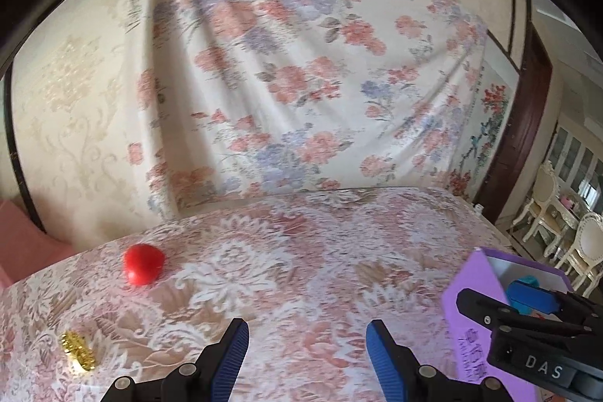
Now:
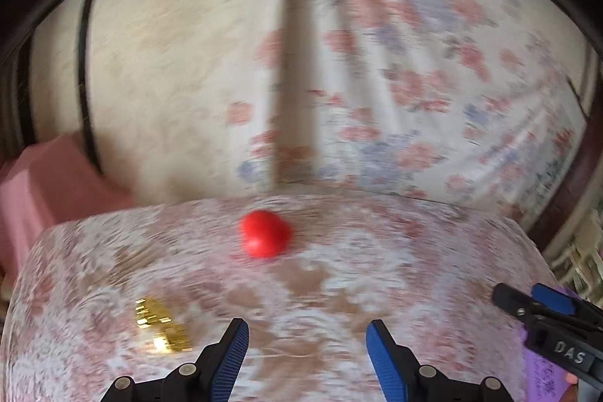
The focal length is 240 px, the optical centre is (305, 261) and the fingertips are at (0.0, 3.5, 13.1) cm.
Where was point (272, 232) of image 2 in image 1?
[145, 262]
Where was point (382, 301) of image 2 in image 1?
[246, 305]
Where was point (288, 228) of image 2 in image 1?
[163, 255]
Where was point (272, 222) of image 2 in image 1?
[145, 254]
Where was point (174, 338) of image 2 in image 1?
[84, 360]
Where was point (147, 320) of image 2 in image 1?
[68, 349]
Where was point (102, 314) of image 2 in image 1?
[46, 351]
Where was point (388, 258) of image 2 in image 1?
[260, 261]
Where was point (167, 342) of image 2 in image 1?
[81, 364]
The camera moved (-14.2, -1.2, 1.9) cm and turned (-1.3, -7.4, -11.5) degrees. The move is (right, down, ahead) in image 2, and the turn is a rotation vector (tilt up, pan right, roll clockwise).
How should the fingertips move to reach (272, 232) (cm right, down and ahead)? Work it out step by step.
Same point in image 1: (145, 262)
Lens distortion: too large to triangulate
Depth by eye ~ 28.1 cm
Right of the camera ~ -4.0 cm
Down from the camera ~ -3.5 cm
Offset = (right, down, depth) - fingertips = (-4.0, -3.5, 28.1) - (0.0, 3.5, 13.1) = (-4.0, -7.0, 15.0) cm
Between the fingers? no
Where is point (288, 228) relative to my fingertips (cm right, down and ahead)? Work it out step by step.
Same point in image 1: (163, 255)
Lens distortion: too large to triangulate
Depth by eye ~ 29.8 cm
Right of the camera = (x - centre x) * depth / focal length = (288 - 305) * 29.8 / 240 = -2.1 cm
Down from the camera = (y - centre y) * depth / focal length = (228 - 261) * 29.8 / 240 = -4.1 cm
Offset = (right, down, depth) - fingertips = (-2.1, -4.1, 29.8) - (0.0, 3.5, 13.1) = (-2.1, -7.6, 16.7) cm
Between the fingers? no
